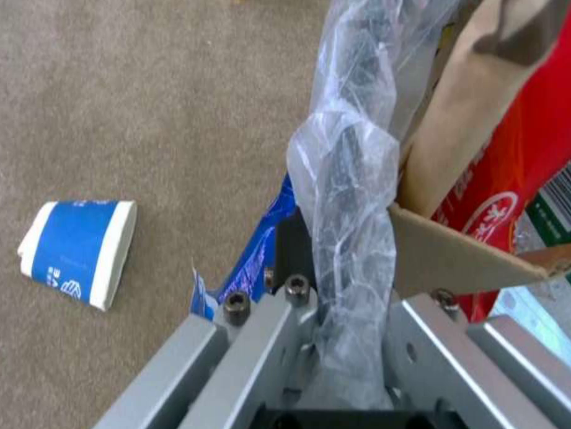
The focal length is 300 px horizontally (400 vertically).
Depth estimate for the blue-white cup at (79, 253), please. Answer in m.
=> Estimated at 0.375 metres.
Would the point at (223, 133) be more than 0.6 metres from the camera in this shot? (Y/N)
=> N
Could you work out the distance between the point at (258, 101) and the point at (50, 329) in m?
=> 0.377 metres
